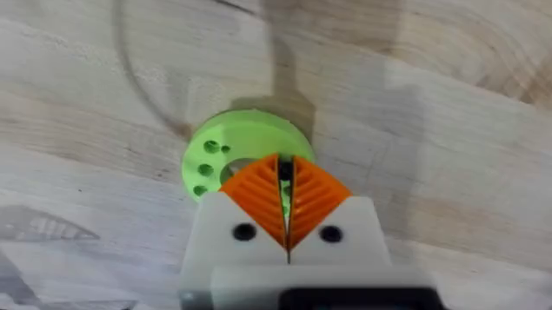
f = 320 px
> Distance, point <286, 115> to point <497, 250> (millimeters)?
That's roughly 232 millimetres.
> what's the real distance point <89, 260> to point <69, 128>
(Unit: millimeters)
Just about 146 millimetres.
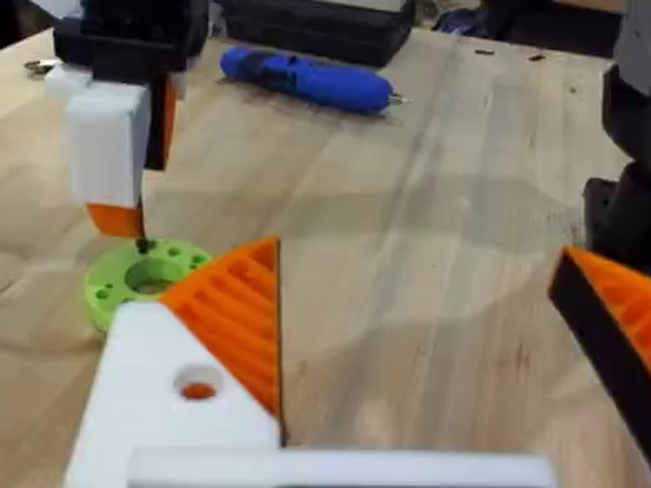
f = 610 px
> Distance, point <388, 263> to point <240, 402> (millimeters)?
That's roughly 342 millimetres.
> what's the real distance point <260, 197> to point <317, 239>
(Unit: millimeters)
Just about 74 millimetres.
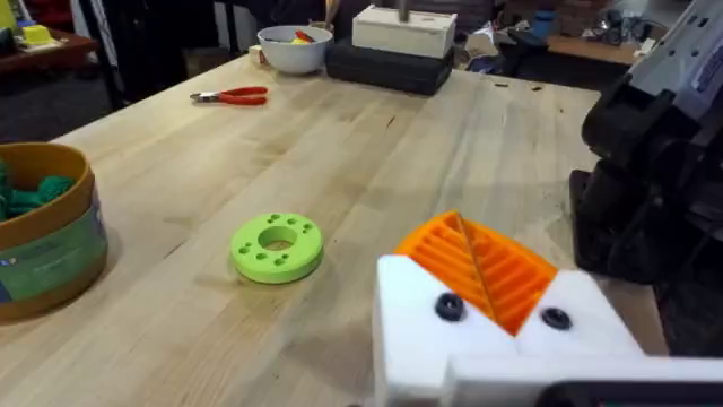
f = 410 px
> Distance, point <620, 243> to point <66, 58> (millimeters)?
That's roughly 1610 millimetres.
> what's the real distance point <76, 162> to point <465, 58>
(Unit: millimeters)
Just about 1256 millimetres.
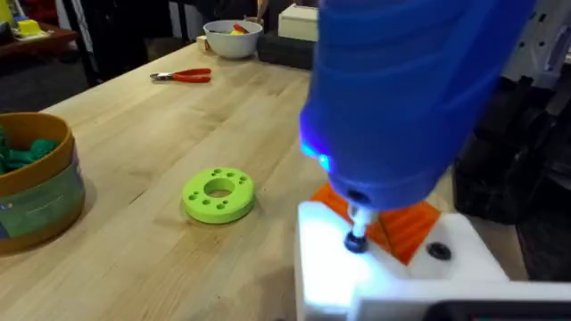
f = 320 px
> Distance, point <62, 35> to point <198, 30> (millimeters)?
That's roughly 1260 millimetres.
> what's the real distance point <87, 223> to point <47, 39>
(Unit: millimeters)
Just about 1319 millimetres.
